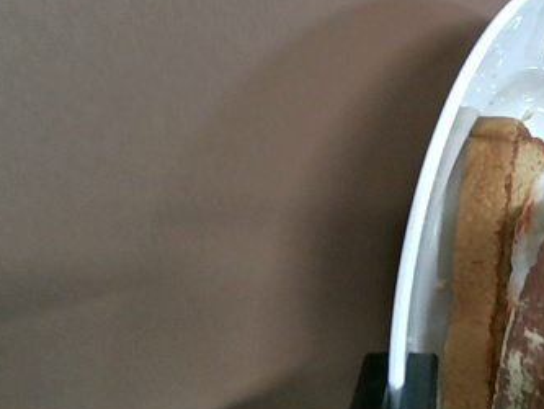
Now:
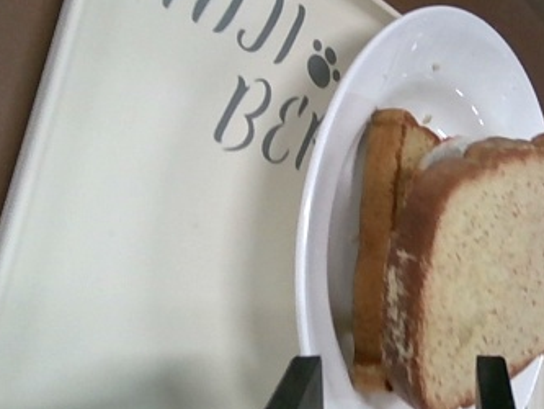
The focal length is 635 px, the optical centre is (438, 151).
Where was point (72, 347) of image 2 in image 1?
out of view
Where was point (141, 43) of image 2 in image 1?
out of view
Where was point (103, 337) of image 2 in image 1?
out of view
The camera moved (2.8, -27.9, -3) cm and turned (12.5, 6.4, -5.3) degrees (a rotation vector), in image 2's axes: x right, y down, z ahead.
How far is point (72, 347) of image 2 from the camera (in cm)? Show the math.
Same point in image 1: out of view, so can't triangulate
Depth by eye ≈ 17.3 cm
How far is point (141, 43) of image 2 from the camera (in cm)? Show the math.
Same point in image 1: out of view, so can't triangulate
Depth by eye ≈ 19.4 cm
